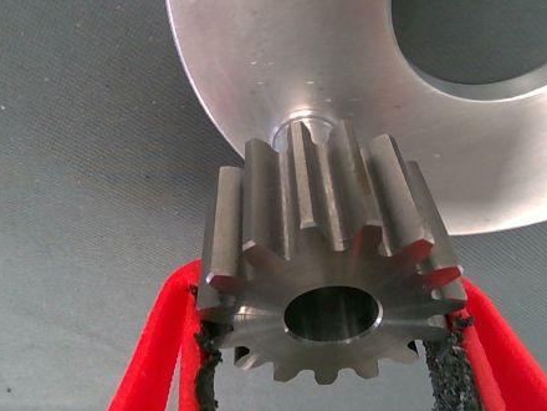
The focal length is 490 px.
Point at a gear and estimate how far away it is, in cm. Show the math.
Position in the image: (331, 269)
Endpoints: (199, 307), (434, 206)
Size in the image = sqrt((434 - 199)^2 + (307 - 206)^2) = 256 px
True size: about 4.0 cm
Depth = focal length * true size / size in the image = 490 * 4.0 / 256 = 7.7 cm
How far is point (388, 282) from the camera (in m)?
0.072
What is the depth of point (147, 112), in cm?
11.5
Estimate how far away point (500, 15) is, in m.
0.102
